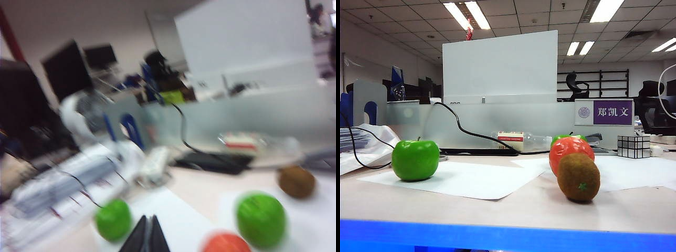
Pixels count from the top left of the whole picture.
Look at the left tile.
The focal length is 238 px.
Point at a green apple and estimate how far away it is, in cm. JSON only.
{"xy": [114, 219], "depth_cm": 48.9}
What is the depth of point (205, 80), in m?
1.004
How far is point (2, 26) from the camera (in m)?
2.802
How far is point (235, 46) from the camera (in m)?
0.804
